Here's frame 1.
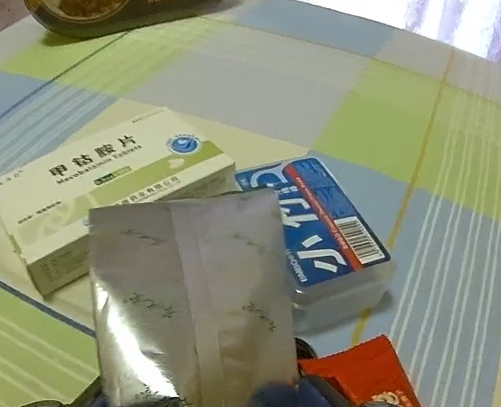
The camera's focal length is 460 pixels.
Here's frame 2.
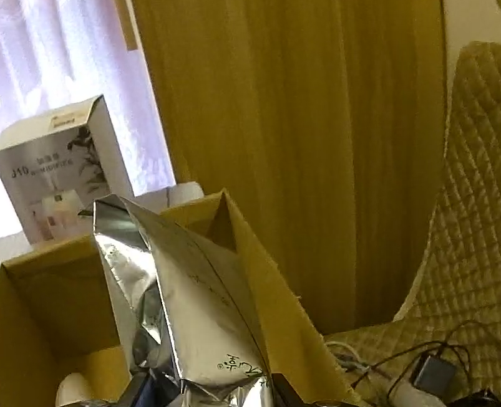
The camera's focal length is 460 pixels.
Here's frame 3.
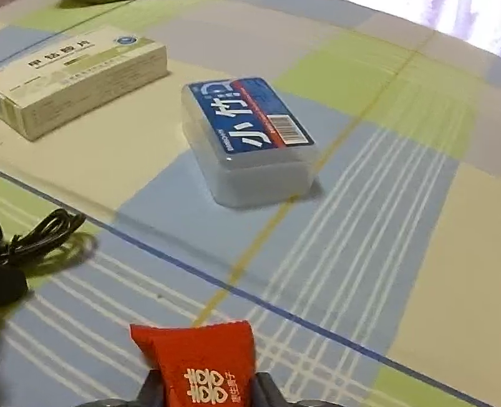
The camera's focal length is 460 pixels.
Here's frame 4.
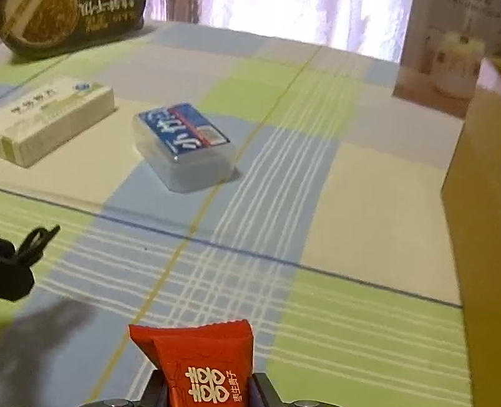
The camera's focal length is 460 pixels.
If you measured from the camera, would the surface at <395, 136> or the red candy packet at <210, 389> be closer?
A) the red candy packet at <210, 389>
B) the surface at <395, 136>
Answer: A) the red candy packet at <210, 389>
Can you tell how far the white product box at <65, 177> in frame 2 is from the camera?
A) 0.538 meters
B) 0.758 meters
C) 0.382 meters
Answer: A) 0.538 meters
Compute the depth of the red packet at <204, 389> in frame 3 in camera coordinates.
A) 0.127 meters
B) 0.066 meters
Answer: A) 0.127 meters
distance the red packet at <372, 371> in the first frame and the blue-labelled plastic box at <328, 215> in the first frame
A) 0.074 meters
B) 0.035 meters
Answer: A) 0.074 meters
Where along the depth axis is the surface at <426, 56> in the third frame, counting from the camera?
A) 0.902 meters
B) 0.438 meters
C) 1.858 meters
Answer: B) 0.438 meters
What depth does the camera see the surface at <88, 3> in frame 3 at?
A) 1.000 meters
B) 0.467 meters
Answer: B) 0.467 meters
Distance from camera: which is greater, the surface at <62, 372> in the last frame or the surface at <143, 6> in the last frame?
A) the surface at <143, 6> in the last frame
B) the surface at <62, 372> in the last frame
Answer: A) the surface at <143, 6> in the last frame
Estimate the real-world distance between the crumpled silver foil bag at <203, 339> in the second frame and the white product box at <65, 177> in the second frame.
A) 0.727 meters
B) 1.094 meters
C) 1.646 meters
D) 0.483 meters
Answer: D) 0.483 meters
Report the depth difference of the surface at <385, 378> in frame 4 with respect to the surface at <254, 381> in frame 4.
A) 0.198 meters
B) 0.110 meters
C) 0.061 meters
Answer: B) 0.110 meters
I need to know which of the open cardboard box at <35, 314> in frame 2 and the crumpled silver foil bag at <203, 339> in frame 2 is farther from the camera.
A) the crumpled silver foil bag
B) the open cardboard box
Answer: B) the open cardboard box
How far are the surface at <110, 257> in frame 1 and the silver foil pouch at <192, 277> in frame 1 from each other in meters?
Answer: 0.025 meters
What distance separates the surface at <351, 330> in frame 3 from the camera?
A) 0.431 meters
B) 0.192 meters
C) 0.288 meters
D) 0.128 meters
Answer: B) 0.192 meters
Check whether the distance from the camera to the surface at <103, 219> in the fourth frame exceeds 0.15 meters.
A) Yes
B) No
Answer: A) Yes
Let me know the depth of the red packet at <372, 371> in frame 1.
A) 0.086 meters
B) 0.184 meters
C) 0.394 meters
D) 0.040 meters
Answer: B) 0.184 meters
